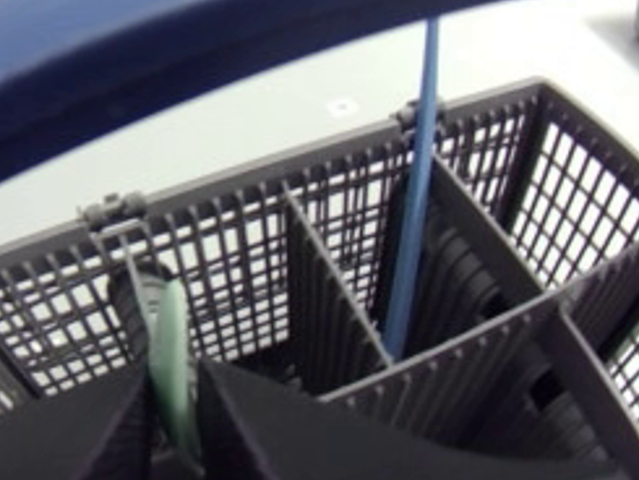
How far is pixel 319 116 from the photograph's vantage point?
36.9 cm

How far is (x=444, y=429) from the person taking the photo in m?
0.18

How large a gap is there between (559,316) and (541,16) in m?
0.39

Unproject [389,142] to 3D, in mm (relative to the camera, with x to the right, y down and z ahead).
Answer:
(23, -31, 188)

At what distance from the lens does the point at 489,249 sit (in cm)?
18.3

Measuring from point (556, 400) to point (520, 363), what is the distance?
0.02 meters

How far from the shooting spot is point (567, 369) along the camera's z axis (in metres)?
0.16

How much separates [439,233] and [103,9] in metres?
0.17

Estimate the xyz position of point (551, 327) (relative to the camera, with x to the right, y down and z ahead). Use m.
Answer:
(0.068, 0.025, 0.161)

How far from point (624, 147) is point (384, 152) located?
86mm

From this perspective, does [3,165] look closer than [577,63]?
Yes

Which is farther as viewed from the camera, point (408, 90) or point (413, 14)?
point (408, 90)

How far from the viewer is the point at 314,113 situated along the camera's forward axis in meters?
0.37

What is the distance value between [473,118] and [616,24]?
1.240ft

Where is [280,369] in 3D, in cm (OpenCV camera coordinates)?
(-1.5, 5.4, 24.6)

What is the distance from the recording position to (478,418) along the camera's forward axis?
7.68 inches

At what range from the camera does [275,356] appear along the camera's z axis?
24.1cm

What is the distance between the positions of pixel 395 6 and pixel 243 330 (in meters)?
0.20

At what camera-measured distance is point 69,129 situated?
0.124ft

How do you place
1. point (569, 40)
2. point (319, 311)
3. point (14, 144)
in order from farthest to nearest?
1. point (569, 40)
2. point (319, 311)
3. point (14, 144)

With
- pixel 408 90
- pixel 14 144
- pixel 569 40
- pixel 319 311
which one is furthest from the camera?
pixel 569 40

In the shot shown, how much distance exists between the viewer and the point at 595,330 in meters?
0.19

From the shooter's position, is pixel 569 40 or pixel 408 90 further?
pixel 569 40
